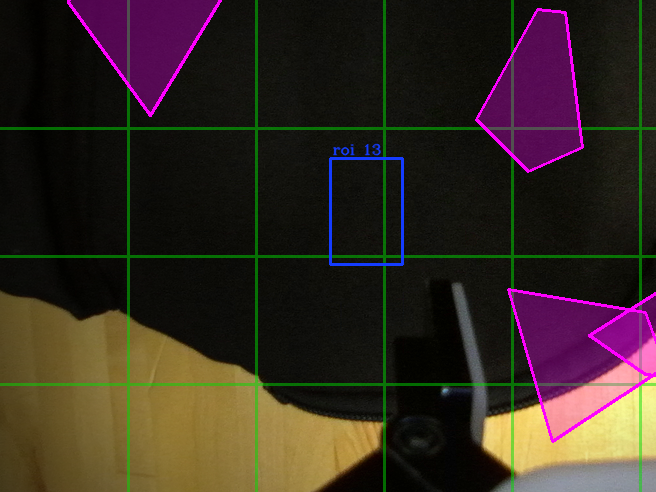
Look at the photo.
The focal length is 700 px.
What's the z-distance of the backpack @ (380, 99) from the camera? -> roughly 7.8 inches
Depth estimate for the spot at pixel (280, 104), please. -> roughly 8.3 inches
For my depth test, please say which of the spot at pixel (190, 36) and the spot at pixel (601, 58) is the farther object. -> the spot at pixel (190, 36)
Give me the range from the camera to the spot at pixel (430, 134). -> roughly 7.6 inches
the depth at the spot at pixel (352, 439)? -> roughly 13.4 inches
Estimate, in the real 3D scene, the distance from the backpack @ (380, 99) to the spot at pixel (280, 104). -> roughly 1.2 inches
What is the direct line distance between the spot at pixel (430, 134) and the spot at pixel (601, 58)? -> roughly 1.9 inches
